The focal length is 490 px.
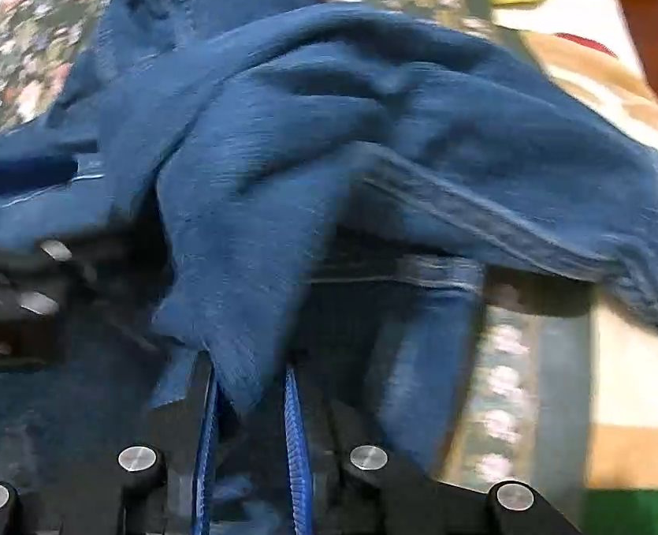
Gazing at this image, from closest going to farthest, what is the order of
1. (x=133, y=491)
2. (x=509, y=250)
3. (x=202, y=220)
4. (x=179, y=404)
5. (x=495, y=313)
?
1. (x=133, y=491)
2. (x=179, y=404)
3. (x=202, y=220)
4. (x=509, y=250)
5. (x=495, y=313)

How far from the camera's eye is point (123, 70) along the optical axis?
323 millimetres

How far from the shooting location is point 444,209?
16.5 cm

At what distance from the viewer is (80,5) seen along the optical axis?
40.3 cm

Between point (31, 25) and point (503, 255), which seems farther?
point (31, 25)

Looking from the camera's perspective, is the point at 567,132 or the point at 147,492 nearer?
the point at 147,492

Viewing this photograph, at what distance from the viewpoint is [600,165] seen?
0.173 m

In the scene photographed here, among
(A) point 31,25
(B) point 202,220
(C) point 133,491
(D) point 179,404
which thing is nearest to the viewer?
(C) point 133,491

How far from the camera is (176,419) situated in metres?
0.087

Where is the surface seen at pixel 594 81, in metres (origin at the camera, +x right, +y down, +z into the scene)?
(0.176, -0.113, 0.262)

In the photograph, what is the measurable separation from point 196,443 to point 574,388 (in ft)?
0.547

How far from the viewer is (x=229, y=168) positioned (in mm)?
118

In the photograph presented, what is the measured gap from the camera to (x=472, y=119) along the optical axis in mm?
161

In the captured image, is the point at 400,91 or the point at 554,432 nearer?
the point at 400,91

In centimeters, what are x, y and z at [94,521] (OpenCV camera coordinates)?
(-3.3, 3.9, 5.8)

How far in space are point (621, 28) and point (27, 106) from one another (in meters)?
0.651

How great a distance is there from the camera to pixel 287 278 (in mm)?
118

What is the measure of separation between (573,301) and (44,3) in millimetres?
727

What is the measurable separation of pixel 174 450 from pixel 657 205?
0.642 ft

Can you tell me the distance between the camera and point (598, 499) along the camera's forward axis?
0.160 meters

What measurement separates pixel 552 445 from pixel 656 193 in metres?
0.111

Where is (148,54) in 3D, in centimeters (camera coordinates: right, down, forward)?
(-13.3, -16.1, 32.2)
